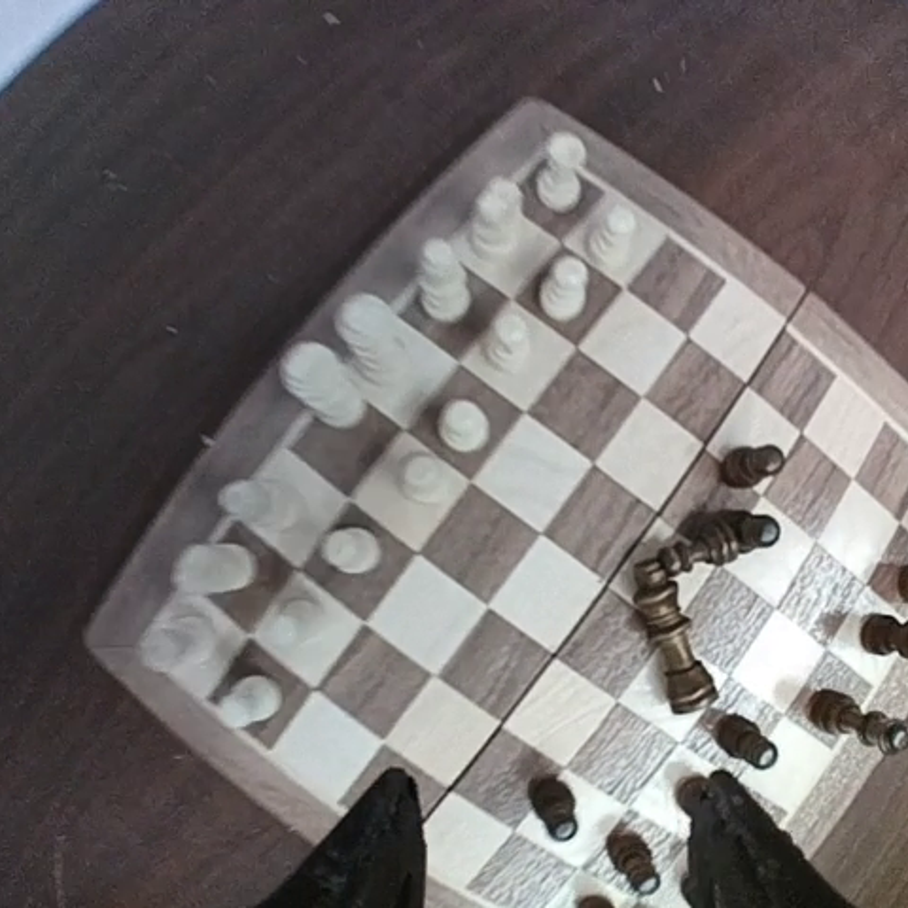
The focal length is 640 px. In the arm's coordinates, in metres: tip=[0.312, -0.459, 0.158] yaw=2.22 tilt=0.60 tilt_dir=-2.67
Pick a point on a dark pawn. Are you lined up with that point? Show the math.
Dark pawn: pixel (553, 799)
Going straight down, the gripper lands at: (514, 683)
Gap right in the image: about 0.013 m
Gap up in the image: about -0.040 m
Image right, in the arm's axes = (cos(yaw), sin(yaw)) = (cos(2.22), sin(2.22)) = (-0.605, 0.797)
Image up, in the arm's axes = (-sin(yaw), cos(yaw)) = (-0.797, -0.605)
Move = gap right * image right + gap up * image up = 0.013 * (-0.605, 0.797) + (-0.040) * (-0.797, -0.605) = (0.024, 0.035) m
New position = tip + move = (0.312, -0.459) + (0.024, 0.035) = (0.336, -0.424) m
Distance to move = sqrt(0.024^2 + 0.035^2) = 0.042 m
Lined up (within 0.02 m)? 0.042 >= 0.02, so no
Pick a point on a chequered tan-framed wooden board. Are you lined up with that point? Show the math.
Chequered tan-framed wooden board: pixel (481, 663)
Going straight down, the gripper lands at: (514, 683)
Gap right in the image: about -0.012 m
Gap up in the image: about 0.008 m
Image right, in the arm's axes = (cos(yaw), sin(yaw)) = (cos(2.22), sin(2.22)) = (-0.605, 0.797)
Image up, in the arm's axes = (-sin(yaw), cos(yaw)) = (-0.797, -0.605)
Move = gap right * image right + gap up * image up = -0.012 * (-0.605, 0.797) + 0.008 * (-0.797, -0.605) = (0.001, -0.014) m
New position = tip + move = (0.312, -0.459) + (0.001, -0.014) = (0.313, -0.473) m
Distance to move = sqrt(0.001^2 + (-0.014)^2) = 0.014 m
Lined up (within 0.02 m)? 0.014 < 0.02, so yes
